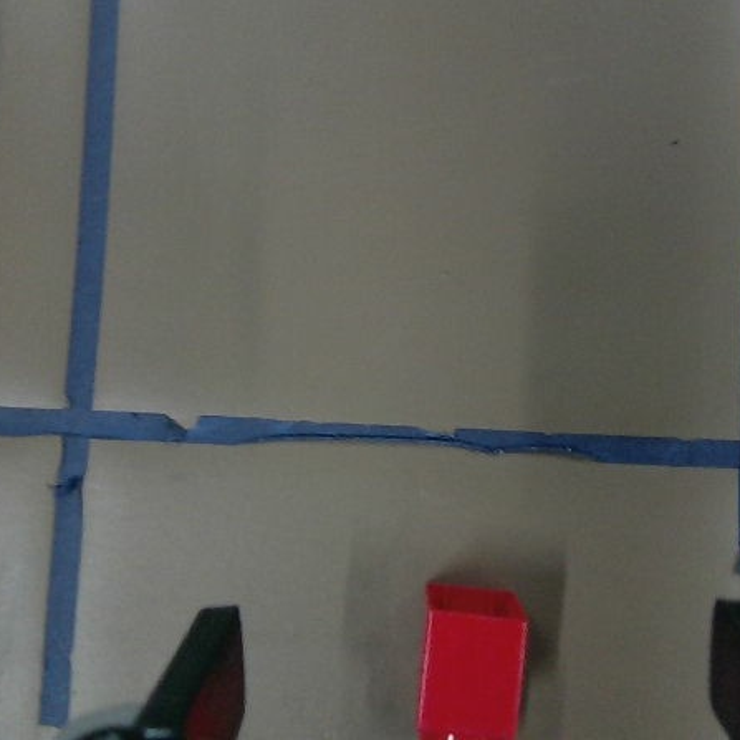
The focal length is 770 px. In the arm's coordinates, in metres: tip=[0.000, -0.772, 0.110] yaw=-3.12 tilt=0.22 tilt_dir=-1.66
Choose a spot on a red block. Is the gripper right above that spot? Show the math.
Red block: at (475, 624)
Where the gripper would land: (444, 542)
Gap right in the image: about 0.008 m
Gap up in the image: about -0.020 m
Image right, in the arm's axes = (cos(yaw), sin(yaw)) = (cos(-3.12), sin(-3.12)) = (-1.000, -0.022)
Image up, in the arm's axes = (-sin(yaw), cos(yaw)) = (0.022, -1.000)
Move = gap right * image right + gap up * image up = 0.008 * (-1.000, -0.022) + (-0.020) * (0.022, -1.000) = (-0.008, 0.020) m
Target = tip + move = (0.000, -0.772) + (-0.008, 0.020) = (-0.008, -0.752) m
Length of the move = sqrt((-0.008)^2 + 0.020^2) = 0.022 m
Lined up (within 0.02 m)? 0.022 >= 0.02, so no
